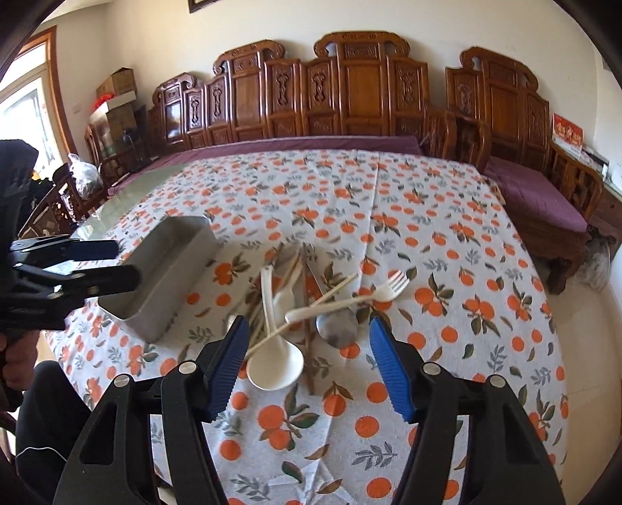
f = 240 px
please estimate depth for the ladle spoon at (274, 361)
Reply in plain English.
Maybe 22.7 centimeters.
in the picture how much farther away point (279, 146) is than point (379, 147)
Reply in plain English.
By about 15.8 centimeters.
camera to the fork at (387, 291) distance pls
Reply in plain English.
The fork at (387, 291) sits about 27.8 centimeters away.
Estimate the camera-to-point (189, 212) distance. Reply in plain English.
Its depth is about 49.1 centimeters.
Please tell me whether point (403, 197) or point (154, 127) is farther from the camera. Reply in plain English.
point (154, 127)
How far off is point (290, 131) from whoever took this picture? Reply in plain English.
Roughly 125.9 centimeters from the viewpoint.
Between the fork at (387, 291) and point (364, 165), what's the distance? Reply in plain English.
Close to 40.3 centimeters.
